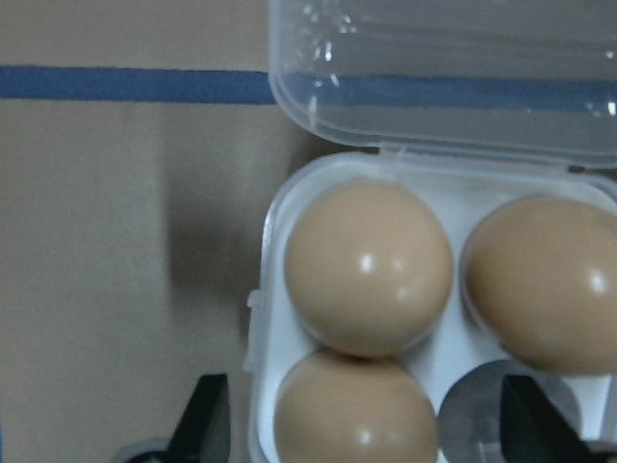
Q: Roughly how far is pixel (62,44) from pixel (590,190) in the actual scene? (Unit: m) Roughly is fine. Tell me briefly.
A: From pixel (62,44) to pixel (590,190) it is 0.16 meters.
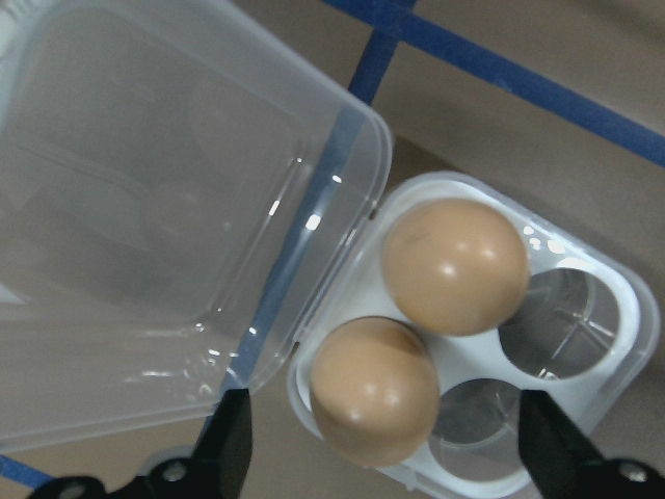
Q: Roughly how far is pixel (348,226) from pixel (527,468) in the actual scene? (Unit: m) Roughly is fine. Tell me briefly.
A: From pixel (348,226) to pixel (527,468) it is 0.09 meters.
